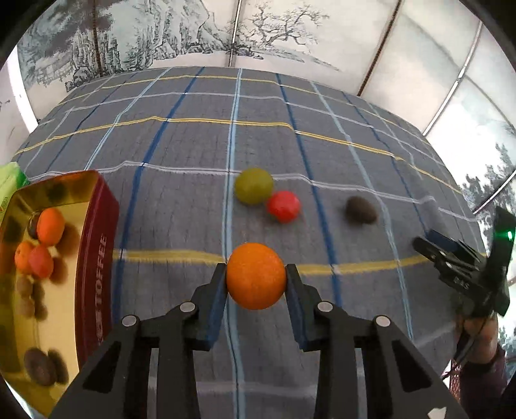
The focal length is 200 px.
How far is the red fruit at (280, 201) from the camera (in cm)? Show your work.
Physical size ≈ 3.0 cm
Edge pixels: (272, 194), (296, 216)
Apparent size = √((296 − 272)² + (216 − 194)²) = 33 px
Depth = focal length × physical size / apparent size = 200 × 3.0 / 33 = 18.2 cm
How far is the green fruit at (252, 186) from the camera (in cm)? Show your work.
Physical size ≈ 3.7 cm
Edge pixels: (234, 186), (273, 186)
Apparent size = 273 − 234 = 39 px
Depth = focal length × physical size / apparent size = 200 × 3.7 / 39 = 19.0 cm
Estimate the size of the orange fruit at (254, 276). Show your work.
Physical size ≈ 3.2 cm
Edge pixels: (226, 276), (285, 276)
Apparent size = 285 − 226 = 59 px
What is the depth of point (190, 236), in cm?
17.1
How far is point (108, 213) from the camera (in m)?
0.146
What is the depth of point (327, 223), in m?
0.206
